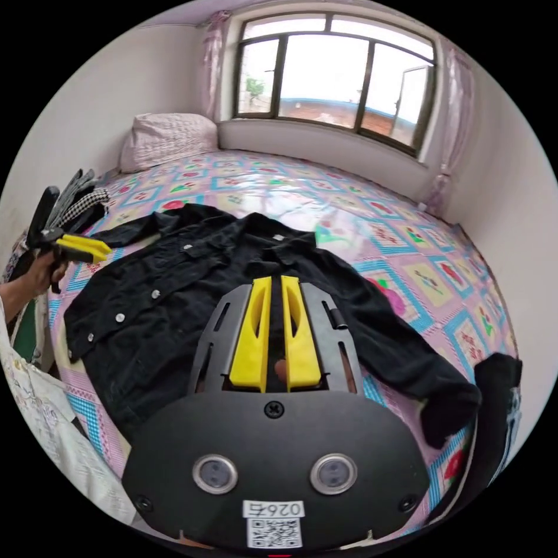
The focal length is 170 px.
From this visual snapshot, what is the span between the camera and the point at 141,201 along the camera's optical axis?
1.957 ft

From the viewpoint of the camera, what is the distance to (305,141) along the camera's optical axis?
4.230 feet

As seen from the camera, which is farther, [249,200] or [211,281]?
[249,200]

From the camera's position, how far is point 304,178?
932 mm

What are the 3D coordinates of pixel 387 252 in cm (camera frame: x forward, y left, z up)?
(49.1, -36.9, 9.3)

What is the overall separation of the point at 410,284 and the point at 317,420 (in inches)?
20.62

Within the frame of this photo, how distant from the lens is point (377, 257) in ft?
1.511

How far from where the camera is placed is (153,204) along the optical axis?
1.856 ft

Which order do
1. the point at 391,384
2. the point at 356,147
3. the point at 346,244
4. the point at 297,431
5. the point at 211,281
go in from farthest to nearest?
the point at 356,147 → the point at 346,244 → the point at 211,281 → the point at 391,384 → the point at 297,431

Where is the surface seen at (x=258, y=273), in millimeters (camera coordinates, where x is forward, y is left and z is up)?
(335, 42, 11)

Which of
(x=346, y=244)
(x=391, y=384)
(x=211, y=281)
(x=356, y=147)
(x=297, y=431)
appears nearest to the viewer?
(x=297, y=431)

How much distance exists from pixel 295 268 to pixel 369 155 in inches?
60.38

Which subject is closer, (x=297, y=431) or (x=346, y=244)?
(x=297, y=431)

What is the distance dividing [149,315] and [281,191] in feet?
2.364

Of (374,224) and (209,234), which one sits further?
(374,224)

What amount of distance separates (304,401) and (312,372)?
0.052ft

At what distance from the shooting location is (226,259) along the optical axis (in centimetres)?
36.2

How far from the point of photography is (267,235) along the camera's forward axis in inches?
17.68

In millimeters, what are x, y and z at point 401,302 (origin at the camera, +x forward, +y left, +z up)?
(353, -312, -56)

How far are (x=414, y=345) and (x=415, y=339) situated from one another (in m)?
0.013

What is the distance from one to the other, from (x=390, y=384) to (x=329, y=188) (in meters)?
0.956

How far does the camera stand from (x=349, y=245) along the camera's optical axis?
0.480 m

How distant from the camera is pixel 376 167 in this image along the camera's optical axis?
3.806 ft
